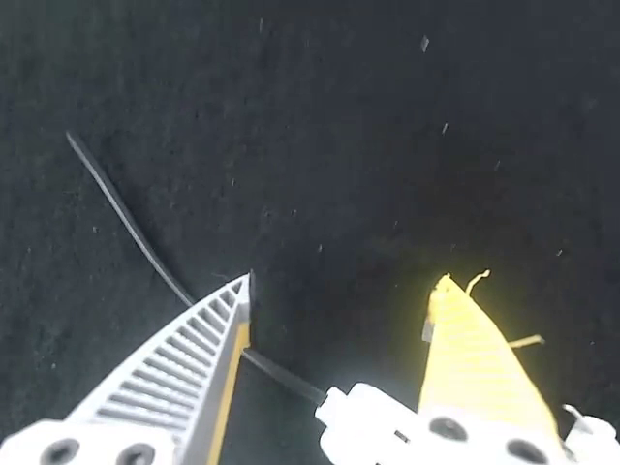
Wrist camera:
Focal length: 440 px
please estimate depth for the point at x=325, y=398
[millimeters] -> Looks like 159 mm.
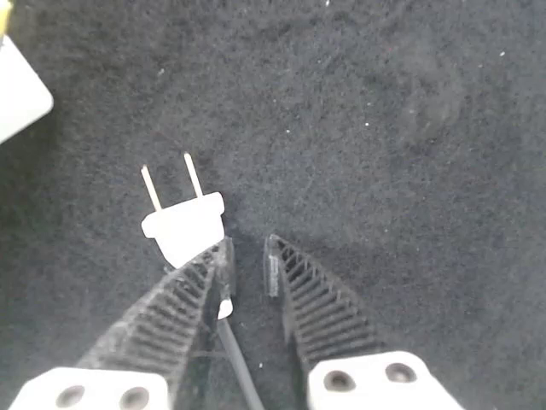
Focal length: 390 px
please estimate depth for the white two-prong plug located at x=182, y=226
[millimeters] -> Looks like 121 mm.
